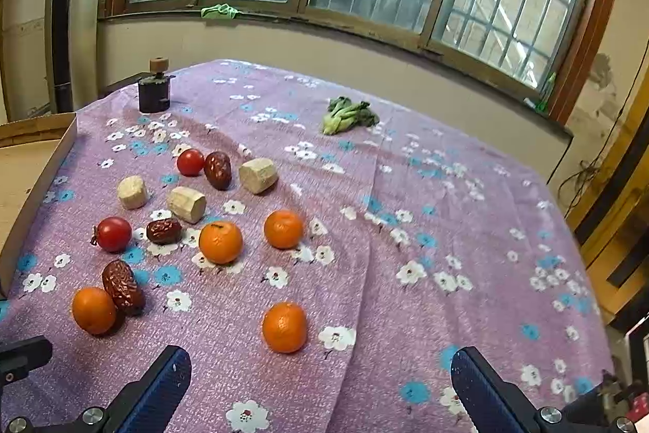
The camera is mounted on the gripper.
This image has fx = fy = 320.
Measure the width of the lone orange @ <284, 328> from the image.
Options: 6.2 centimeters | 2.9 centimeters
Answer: 2.9 centimeters
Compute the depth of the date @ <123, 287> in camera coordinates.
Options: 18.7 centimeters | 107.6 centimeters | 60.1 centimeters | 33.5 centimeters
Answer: 18.7 centimeters
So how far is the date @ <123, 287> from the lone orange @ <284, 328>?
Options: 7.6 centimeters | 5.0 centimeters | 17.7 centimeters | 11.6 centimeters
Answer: 11.6 centimeters
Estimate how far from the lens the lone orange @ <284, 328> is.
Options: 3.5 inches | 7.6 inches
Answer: 7.6 inches
